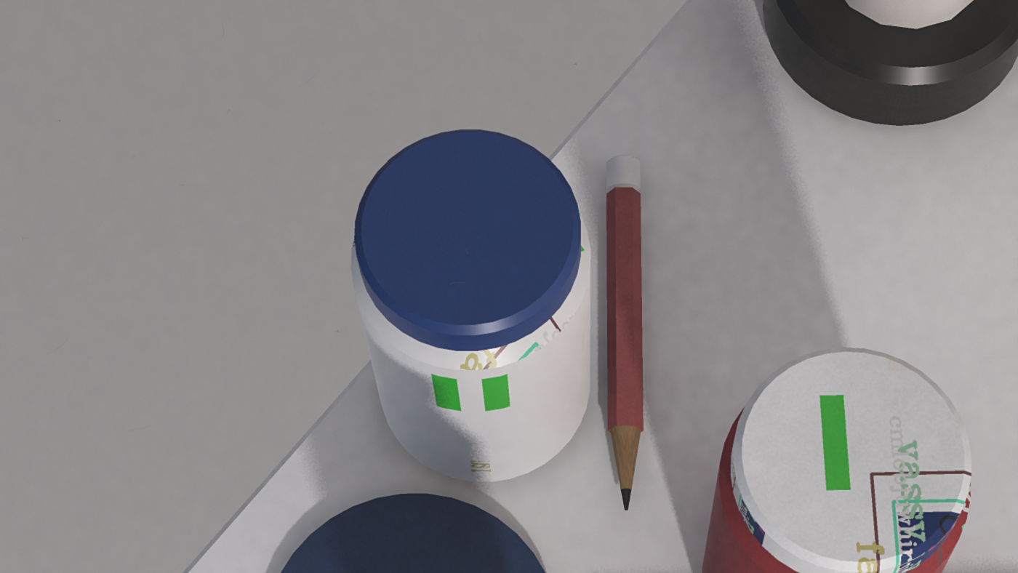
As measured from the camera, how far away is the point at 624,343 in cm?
68.8

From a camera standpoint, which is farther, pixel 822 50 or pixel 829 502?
pixel 822 50

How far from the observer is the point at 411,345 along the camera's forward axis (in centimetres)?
59.3

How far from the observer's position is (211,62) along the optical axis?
1.751 metres

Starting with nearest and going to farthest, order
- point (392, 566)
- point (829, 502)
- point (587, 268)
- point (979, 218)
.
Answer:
point (829, 502)
point (587, 268)
point (392, 566)
point (979, 218)

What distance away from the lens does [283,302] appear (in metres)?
1.669

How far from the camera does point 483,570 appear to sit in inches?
26.29

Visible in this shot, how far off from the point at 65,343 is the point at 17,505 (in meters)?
0.126

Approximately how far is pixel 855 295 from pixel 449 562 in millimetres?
152

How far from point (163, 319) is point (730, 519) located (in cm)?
114.0

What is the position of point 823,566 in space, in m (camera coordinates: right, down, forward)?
(0.076, 0.068, 0.547)

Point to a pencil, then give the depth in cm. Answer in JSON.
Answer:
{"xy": [624, 315], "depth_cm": 69.2}

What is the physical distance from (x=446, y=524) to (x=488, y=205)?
12.6 centimetres

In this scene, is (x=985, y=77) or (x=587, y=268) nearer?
(x=587, y=268)

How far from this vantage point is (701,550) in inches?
26.47

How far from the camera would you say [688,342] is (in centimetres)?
69.9

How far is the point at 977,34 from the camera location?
699mm

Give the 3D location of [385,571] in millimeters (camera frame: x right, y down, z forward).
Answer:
(-37, 84, 669)
